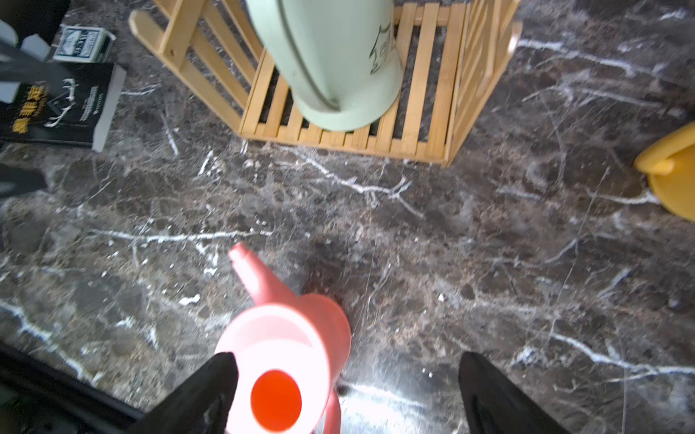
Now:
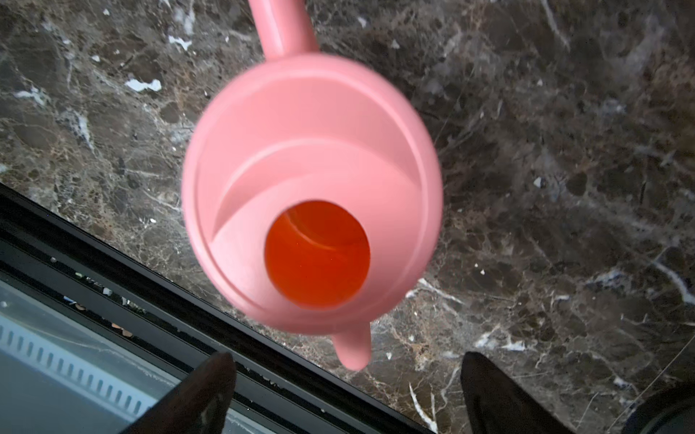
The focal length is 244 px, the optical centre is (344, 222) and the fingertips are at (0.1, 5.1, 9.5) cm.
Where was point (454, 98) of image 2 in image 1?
[369, 260]
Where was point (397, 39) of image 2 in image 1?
[328, 238]
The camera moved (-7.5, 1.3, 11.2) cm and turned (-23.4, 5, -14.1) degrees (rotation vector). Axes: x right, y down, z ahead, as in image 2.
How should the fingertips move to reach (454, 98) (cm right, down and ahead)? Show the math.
Match in image 1: (369, 260)
Lens distortion: small
Without the rotation = (369, 260) rotated by (23.4, -5, 14.1) degrees = (350, 162)
Parallax in x = 350 - 454 = -104 px
Pixels from centre = 350 - 344 = 6 px
Depth = (focal length * move right - pixels from centre * move ahead) / parallax = (244 * (-7.5) - 6 * 11.2) / (-104) = (-1830 - 67.2) / (-104) = -1897.2 / (-104) = 18.2 cm
Right of the camera: about 8.3 cm
Down from the camera: about -8.7 cm
From the fingertips = (right, down, depth) - fingertips = (8.3, -8.7, 18.2) - (0.1, 5.1, 9.5) = (8.2, -13.8, 8.7) cm
Between the fingers? no
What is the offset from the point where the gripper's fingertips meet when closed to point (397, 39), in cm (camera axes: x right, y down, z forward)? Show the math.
Match in image 1: (328, 238)
Lens distortion: small, but non-square pixels can throw off triangulation
Depth: about 18.1 cm
Right of the camera: about 3.9 cm
Down from the camera: about -12.8 cm
From the fingertips = (right, down, depth) - fingertips = (3.9, -12.8, 18.1) - (0.1, 5.1, 9.5) = (3.8, -17.9, 8.6) cm
Between the fingers? no
